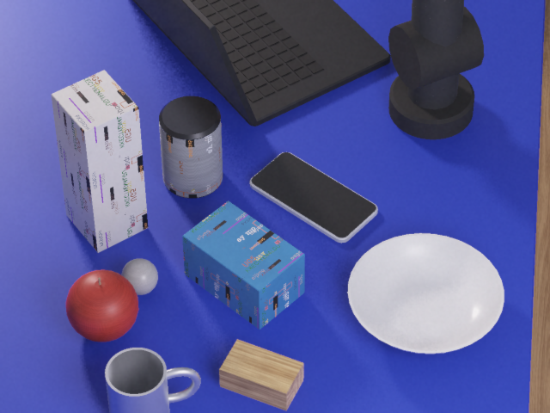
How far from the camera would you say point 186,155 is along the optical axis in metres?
2.214

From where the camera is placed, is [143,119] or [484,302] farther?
[143,119]

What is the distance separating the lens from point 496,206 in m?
2.263

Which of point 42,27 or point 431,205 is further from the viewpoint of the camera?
point 42,27

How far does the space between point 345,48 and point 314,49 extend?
0.040 m

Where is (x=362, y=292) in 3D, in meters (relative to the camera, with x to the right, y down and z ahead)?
(0.101, 0.100, 2.146)

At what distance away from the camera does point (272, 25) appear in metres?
2.469

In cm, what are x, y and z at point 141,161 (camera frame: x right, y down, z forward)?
(-15.5, -5.2, 215.4)

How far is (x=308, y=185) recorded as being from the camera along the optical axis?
2.277 m

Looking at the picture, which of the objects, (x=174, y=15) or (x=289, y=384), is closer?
(x=289, y=384)

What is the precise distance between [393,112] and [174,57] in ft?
1.014

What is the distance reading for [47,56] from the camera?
2.448m

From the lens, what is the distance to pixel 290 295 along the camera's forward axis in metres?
2.146

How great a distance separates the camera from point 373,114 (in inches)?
93.42

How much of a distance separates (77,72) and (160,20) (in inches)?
5.04

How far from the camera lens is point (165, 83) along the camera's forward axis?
2.412 m

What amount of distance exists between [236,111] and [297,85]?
0.284 feet
